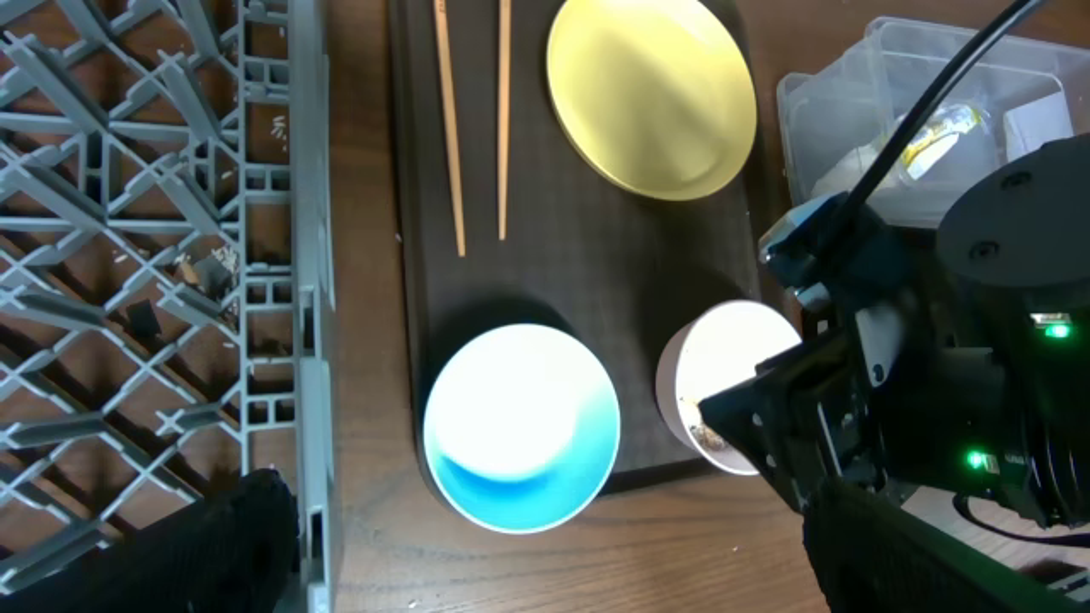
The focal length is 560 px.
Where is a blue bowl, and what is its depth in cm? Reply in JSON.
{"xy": [523, 409], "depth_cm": 36.7}
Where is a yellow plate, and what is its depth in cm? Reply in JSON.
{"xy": [649, 74], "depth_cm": 44.3}
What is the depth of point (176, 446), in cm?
29.4
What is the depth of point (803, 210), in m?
0.23
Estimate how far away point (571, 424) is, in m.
0.37
